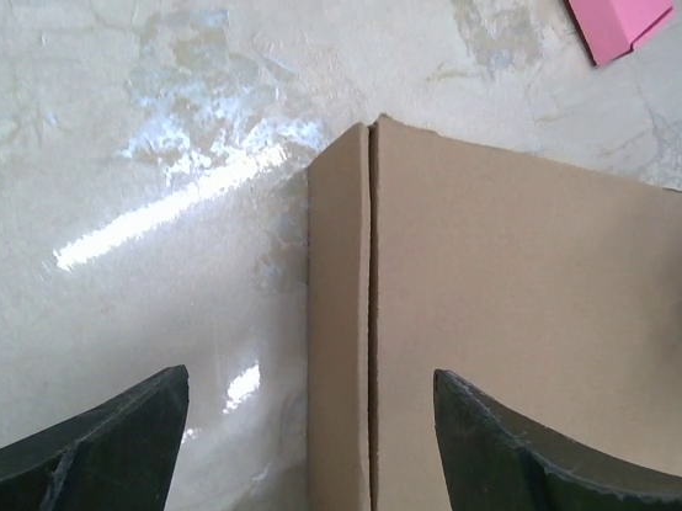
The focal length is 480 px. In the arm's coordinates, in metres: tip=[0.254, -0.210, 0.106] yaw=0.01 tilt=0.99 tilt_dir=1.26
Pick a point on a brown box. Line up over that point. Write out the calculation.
Brown box: pixel (537, 277)
Where the gripper would land: (232, 363)
Error right in the picture ≈ 0.138 m
Error up in the picture ≈ 0.043 m
Picture right, in the arm's axes = (cos(yaw), sin(yaw)) = (cos(0.01), sin(0.01)) = (1.000, 0.010)
Picture up, in the arm's axes = (-sin(yaw), cos(yaw)) = (-0.010, 1.000)
Move = error right × picture right + error up × picture up = 0.138 × (1.000, 0.010) + 0.043 × (-0.010, 1.000) = (0.138, 0.044) m
New position = tip + move = (0.254, -0.210) + (0.138, 0.044) = (0.392, -0.166) m
Distance to move = √(0.138² + 0.044²) = 0.145 m
Already lined up (within 0.02 m)? 0.145 ≥ 0.02, so no
